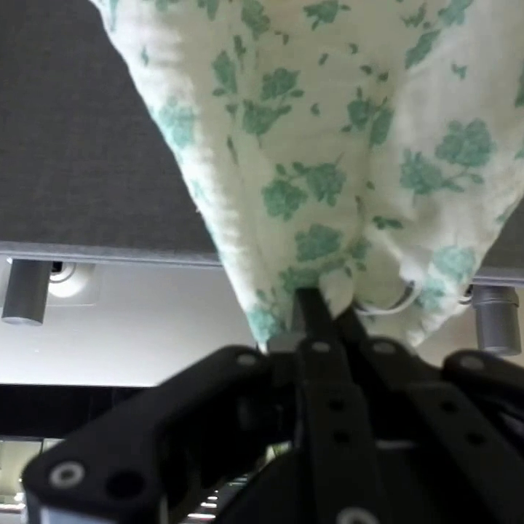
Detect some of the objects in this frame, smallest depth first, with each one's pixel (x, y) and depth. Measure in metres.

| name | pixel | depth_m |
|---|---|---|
| gray cylinder | [495, 308] | 0.740 |
| gray cylinder | [25, 301] | 0.758 |

